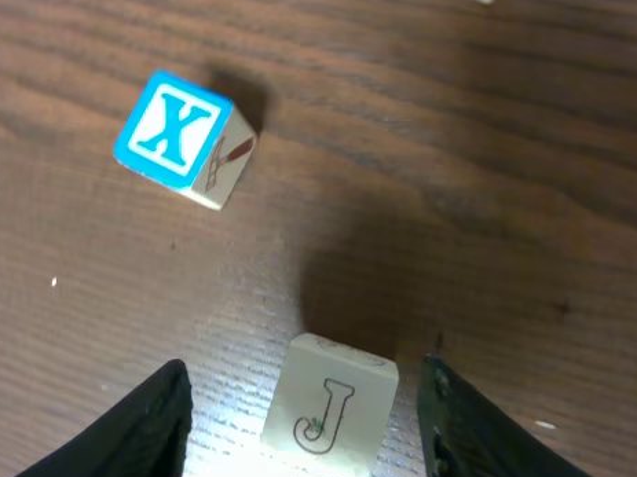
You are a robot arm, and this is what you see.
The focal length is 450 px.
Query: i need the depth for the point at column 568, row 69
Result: It's about 15.0 cm away.
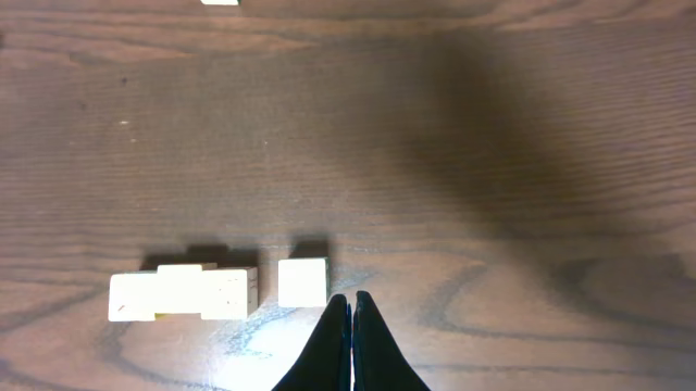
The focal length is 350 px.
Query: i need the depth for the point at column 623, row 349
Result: It's about 23.9 cm away.
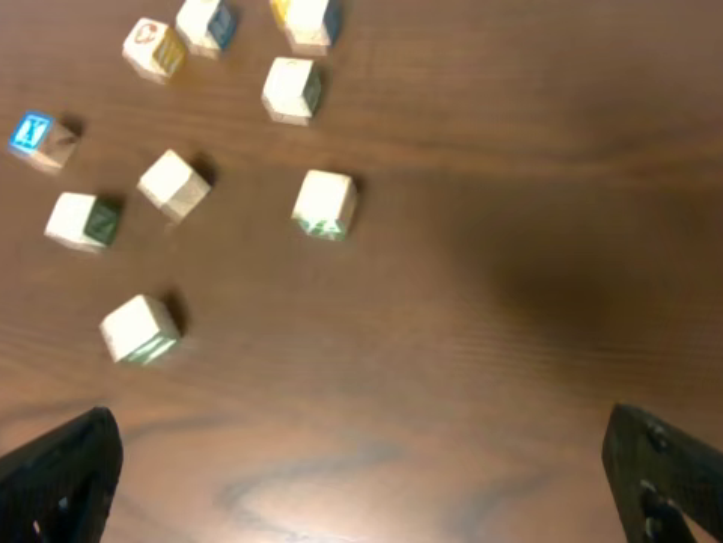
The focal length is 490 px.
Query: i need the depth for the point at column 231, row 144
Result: It's about 37.4 cm away.
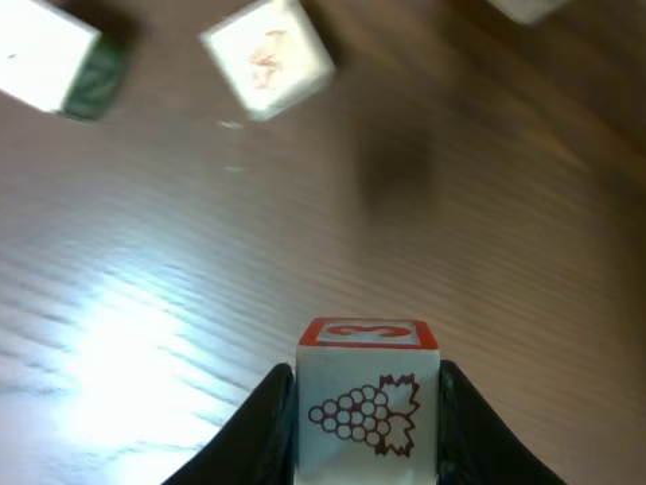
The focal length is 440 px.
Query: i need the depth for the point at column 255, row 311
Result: It's about 19.5 cm away.
